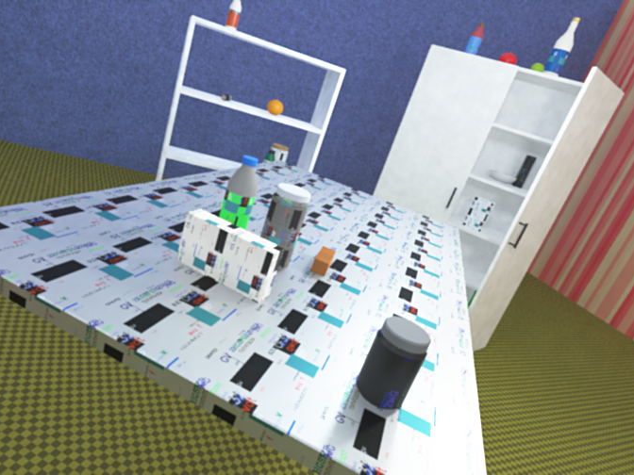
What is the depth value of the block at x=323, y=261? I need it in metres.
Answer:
Somewhere near 0.86 m.
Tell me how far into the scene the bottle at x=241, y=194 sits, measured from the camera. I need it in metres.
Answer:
Its depth is about 0.82 m.
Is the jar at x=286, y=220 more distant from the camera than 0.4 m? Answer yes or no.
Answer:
yes
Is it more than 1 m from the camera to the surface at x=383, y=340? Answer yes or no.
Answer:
no
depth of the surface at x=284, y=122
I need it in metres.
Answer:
It's roughly 1.88 m from the lens.
